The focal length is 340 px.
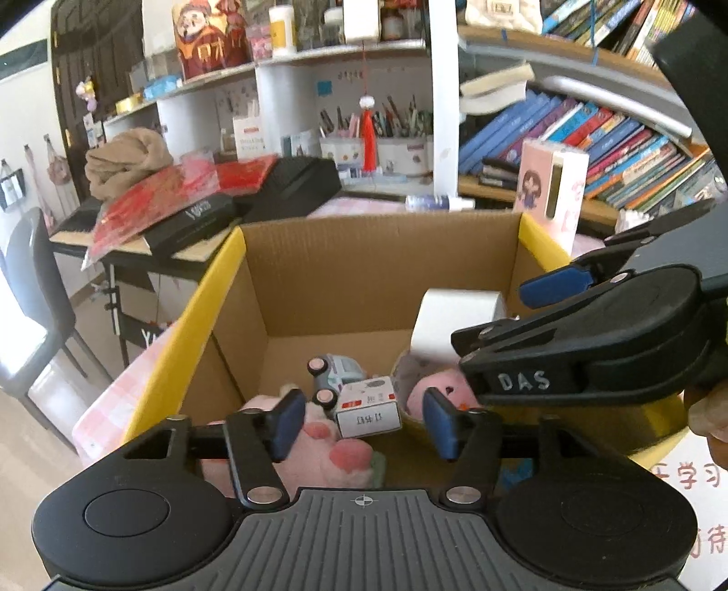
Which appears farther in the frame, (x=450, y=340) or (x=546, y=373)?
(x=450, y=340)

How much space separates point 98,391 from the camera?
118.8 centimetres

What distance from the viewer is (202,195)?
0.552 metres

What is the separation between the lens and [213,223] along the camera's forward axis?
48.7 centimetres

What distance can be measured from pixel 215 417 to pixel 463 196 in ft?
1.800

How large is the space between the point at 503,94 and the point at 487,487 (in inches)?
23.62

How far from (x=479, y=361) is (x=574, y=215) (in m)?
0.318

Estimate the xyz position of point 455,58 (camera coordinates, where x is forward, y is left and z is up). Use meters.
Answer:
(0.410, -0.140, 0.401)

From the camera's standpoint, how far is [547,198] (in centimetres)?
31.7

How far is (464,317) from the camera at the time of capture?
19.1cm

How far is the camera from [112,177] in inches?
28.67

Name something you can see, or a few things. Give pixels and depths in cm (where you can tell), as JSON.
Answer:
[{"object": "grey-blue toy car", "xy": [339, 370], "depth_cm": 23.3}, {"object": "white plug charger", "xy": [455, 323]}, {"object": "pink plush toy", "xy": [336, 454], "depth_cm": 14.9}, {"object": "yellow-rimmed cardboard box", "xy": [218, 291], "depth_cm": 20.5}, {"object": "red label", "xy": [368, 407], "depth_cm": 15.7}]

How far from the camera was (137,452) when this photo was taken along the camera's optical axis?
69 millimetres

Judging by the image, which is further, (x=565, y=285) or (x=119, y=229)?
(x=119, y=229)

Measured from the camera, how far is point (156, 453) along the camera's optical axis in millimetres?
75

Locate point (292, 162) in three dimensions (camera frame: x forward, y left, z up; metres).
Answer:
(0.639, 0.150, 0.310)

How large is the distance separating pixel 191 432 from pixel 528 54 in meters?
0.706

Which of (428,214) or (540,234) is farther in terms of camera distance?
(428,214)
